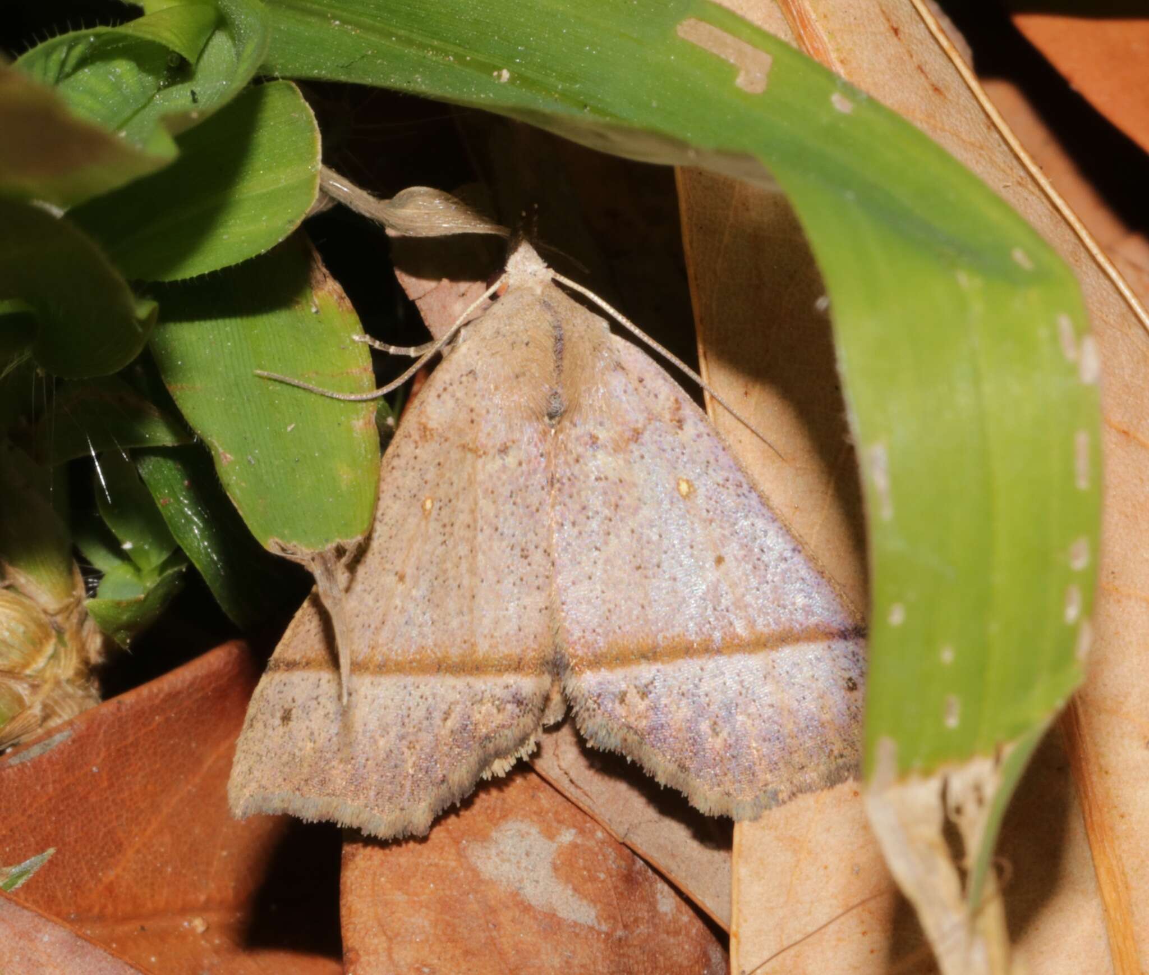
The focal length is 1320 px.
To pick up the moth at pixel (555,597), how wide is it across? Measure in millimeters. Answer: 31
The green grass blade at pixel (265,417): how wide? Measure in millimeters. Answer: 9
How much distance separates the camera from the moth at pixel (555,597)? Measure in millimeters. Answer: 72
